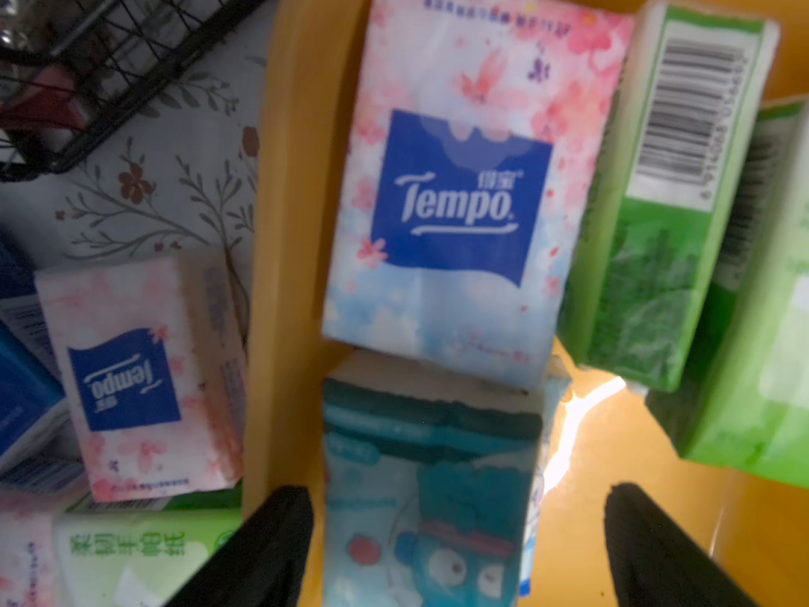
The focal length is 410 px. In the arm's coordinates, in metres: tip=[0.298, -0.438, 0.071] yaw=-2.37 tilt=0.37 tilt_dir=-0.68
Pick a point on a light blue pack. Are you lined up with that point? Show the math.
Light blue pack: at (430, 435)
Where the gripper would land: (450, 504)
Offset right in the image ≈ -0.004 m
Offset up in the image ≈ 0.019 m
Image right, in the arm's axes = (cos(yaw), sin(yaw)) = (cos(-2.37), sin(-2.37)) = (-0.717, -0.697)
Image up, in the arm's axes = (-sin(yaw), cos(yaw)) = (0.697, -0.717)
Move = offset right × image right + offset up × image up = -0.004 × (-0.717, -0.697) + 0.019 × (0.697, -0.717) = (0.016, -0.011) m
New position = tip + move = (0.298, -0.438) + (0.016, -0.011) = (0.314, -0.449) m
Distance to move = √(0.016² + (-0.011)²) = 0.019 m
Lined up (within 0.02 m)? 0.019 < 0.02, so yes
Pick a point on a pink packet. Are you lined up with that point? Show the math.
Pink packet: at (141, 320)
Where the gripper would land: (450, 504)
Offset right in the image ≈ -0.097 m
Offset up in the image ≈ 0.035 m
Image right, in the arm's axes = (cos(yaw), sin(yaw)) = (cos(-2.37), sin(-2.37)) = (-0.717, -0.697)
Image up, in the arm's axes = (-sin(yaw), cos(yaw)) = (0.697, -0.717)
Move = offset right × image right + offset up × image up = -0.097 × (-0.717, -0.697) + 0.035 × (0.697, -0.717) = (0.094, 0.043) m
New position = tip + move = (0.298, -0.438) + (0.094, 0.043) = (0.392, -0.395) m
Distance to move = √(0.094² + 0.043²) = 0.103 m
Lined up (within 0.02 m)? 0.103 ≥ 0.02, so no
